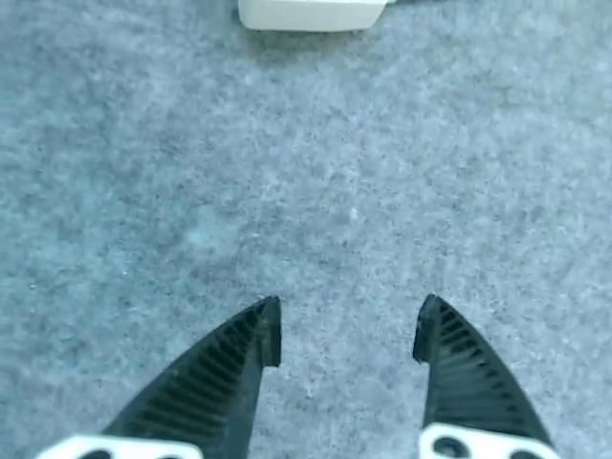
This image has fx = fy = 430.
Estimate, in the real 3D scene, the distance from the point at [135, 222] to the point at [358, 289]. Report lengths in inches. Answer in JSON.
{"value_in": 3.1}
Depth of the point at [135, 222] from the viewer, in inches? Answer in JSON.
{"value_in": 5.7}
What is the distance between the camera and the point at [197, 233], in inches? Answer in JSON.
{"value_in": 5.8}
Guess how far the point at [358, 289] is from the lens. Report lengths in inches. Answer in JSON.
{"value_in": 6.0}
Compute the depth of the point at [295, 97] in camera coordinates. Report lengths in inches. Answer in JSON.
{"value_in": 6.0}
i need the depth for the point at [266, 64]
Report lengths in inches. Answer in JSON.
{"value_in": 6.0}
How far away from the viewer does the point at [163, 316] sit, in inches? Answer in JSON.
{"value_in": 5.7}
